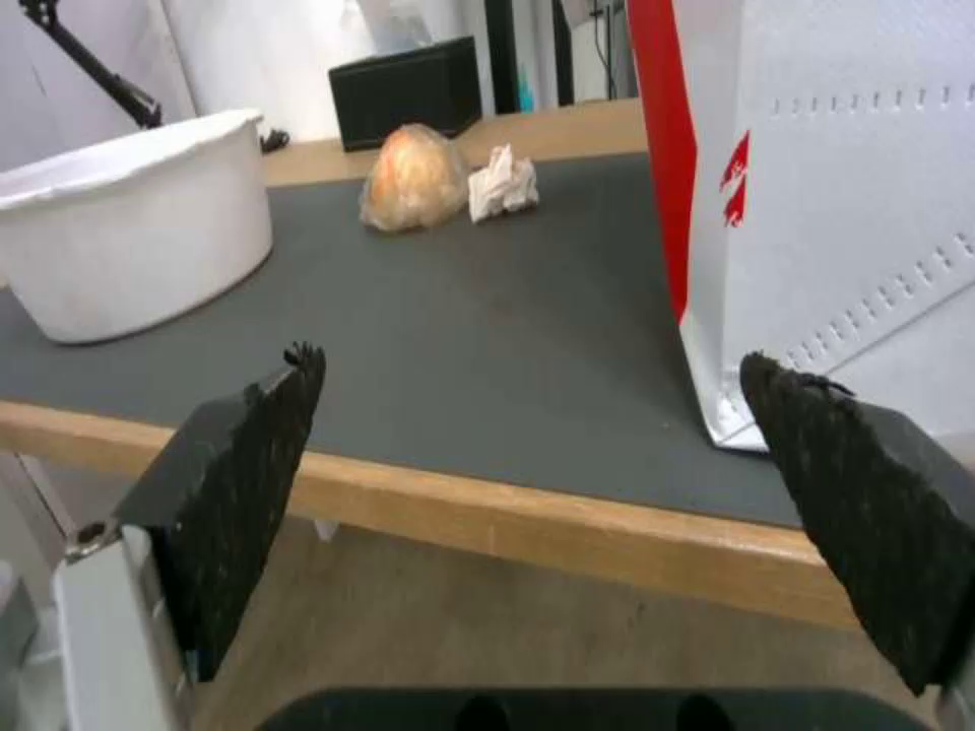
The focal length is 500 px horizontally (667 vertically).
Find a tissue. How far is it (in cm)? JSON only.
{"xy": [502, 183], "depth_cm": 41.7}
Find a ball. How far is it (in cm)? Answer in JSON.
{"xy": [413, 177], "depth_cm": 42.7}
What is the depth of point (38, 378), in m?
0.354
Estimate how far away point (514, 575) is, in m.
1.139
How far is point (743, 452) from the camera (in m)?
0.203
